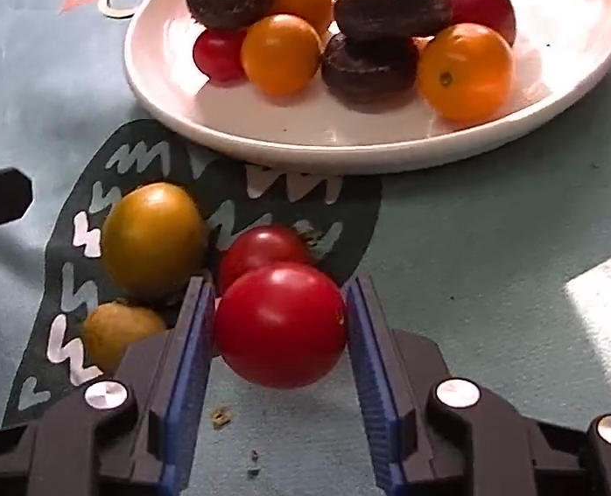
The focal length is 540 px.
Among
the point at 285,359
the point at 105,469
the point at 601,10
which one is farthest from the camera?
the point at 601,10

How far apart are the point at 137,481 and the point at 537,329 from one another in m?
0.125

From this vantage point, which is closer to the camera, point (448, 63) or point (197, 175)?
point (448, 63)

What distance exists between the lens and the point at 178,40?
0.890 ft

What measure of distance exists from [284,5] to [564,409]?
8.06 inches

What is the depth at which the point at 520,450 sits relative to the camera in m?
0.068

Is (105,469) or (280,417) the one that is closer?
(105,469)

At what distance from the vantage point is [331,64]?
0.692 feet

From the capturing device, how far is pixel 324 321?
0.116 m

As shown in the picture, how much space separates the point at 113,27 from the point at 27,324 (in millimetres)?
227

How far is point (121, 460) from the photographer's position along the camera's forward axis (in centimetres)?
7.0

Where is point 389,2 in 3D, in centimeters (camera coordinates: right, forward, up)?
(3.2, 18.1, 8.9)

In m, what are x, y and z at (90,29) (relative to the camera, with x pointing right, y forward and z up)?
(-0.151, 0.333, 0.149)

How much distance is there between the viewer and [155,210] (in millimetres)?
177

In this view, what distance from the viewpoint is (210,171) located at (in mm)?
212

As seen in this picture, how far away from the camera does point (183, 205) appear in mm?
182

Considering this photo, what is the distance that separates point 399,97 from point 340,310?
13.0 cm

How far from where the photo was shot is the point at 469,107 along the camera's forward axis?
184mm

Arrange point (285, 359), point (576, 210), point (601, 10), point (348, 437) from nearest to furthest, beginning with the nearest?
point (285, 359) < point (348, 437) < point (576, 210) < point (601, 10)

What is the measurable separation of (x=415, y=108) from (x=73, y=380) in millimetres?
171

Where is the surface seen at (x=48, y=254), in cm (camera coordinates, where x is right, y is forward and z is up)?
(-11.1, 21.7, -0.6)

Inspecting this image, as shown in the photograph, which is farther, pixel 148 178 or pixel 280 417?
pixel 148 178

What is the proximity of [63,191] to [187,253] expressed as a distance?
10.2 centimetres
